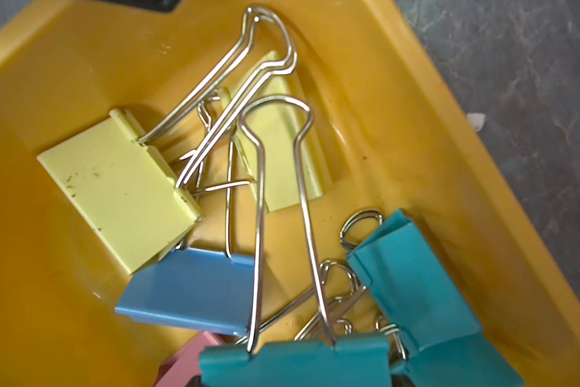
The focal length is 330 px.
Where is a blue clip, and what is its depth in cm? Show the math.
Location: (395, 262)
Edge pixels: (373, 231), (448, 340)
Apparent size = √((448 − 373)² + (340 − 231)²) = 132 px
Actual size ≈ 5.3 cm
Distance = focal length × actual size / apparent size = 330 × 5.3 / 132 = 13.2 cm
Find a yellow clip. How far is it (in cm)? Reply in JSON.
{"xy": [114, 176], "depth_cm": 12.8}
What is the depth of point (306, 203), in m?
0.123
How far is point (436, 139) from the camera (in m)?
0.092
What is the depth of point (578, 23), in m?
0.144
